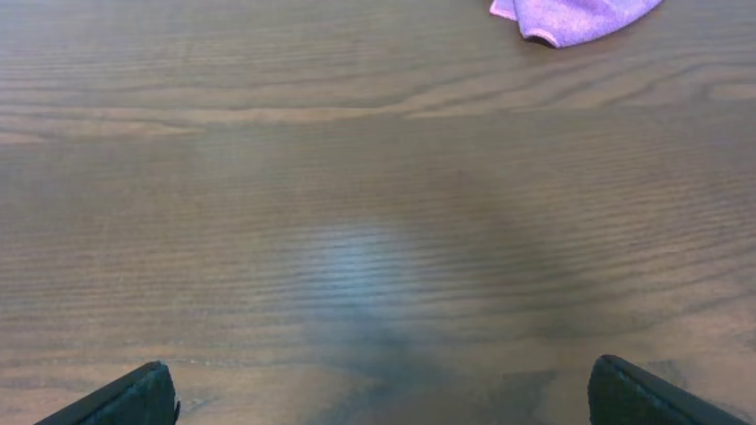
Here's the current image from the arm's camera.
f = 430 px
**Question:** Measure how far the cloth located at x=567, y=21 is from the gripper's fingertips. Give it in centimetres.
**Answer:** 35.2 cm.

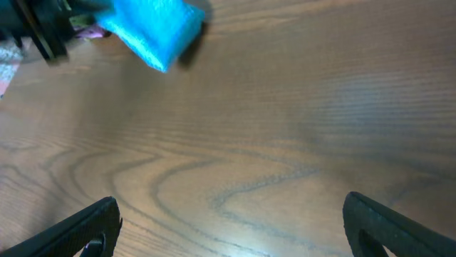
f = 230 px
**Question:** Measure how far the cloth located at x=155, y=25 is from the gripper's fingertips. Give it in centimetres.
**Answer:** 29.7 cm.

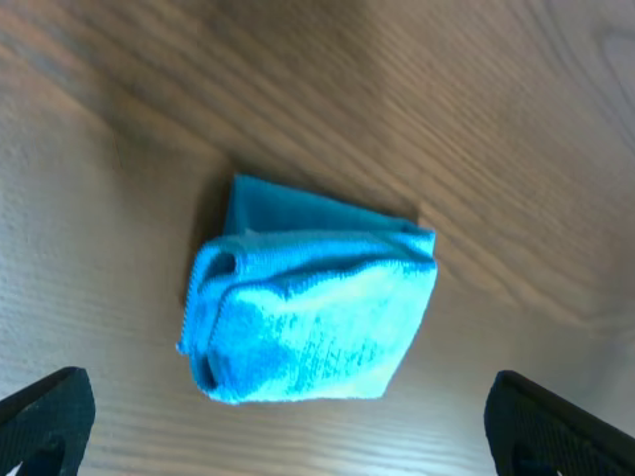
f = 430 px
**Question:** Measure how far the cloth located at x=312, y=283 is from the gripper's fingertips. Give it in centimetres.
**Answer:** 11.6 cm.

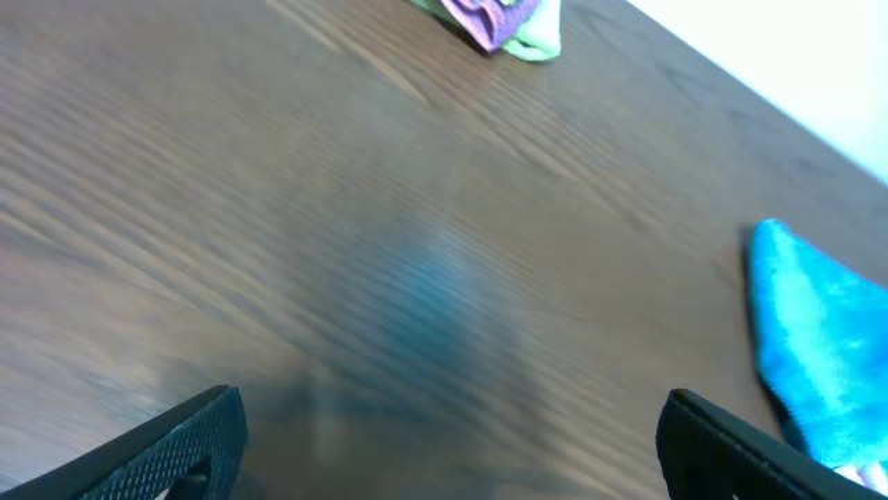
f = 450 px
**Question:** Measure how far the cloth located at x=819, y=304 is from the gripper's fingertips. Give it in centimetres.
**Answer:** 36.8 cm.

